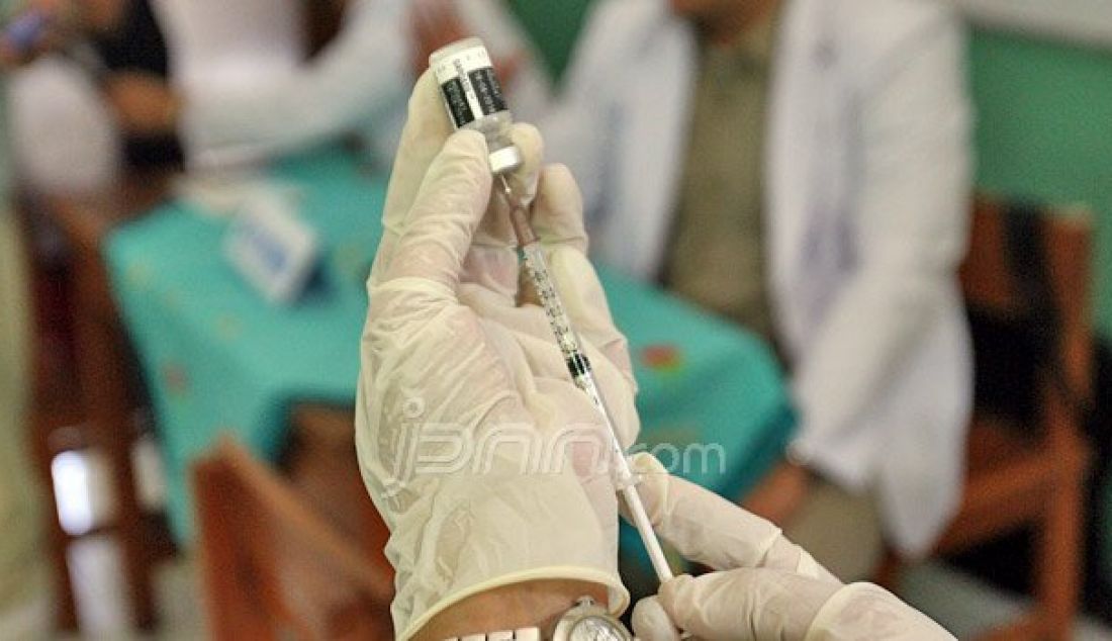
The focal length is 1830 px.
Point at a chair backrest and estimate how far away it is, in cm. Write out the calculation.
Position in the image: (1056, 288)
Edges: (1003, 201), (1075, 422)
Size in the image = √((1075 − 1003)² + (422 − 201)²) = 232 px
Actual size ≈ 30.0 cm
Distance = focal length × actual size ÷ size in the image = 1830 × 30.0 ÷ 232 = 236.6 cm
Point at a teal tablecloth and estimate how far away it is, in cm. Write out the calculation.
Position in the image: (317, 341)
Edges: (117, 296), (784, 396)
Size in the image = √((784 − 117)² + (396 − 296)²) = 674 px
Actual size ≈ 84.1 cm
Distance = focal length × actual size ÷ size in the image = 1830 × 84.1 ÷ 674 = 228.3 cm
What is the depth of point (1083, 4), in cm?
243.1
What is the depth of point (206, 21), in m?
2.80
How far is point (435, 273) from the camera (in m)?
1.32
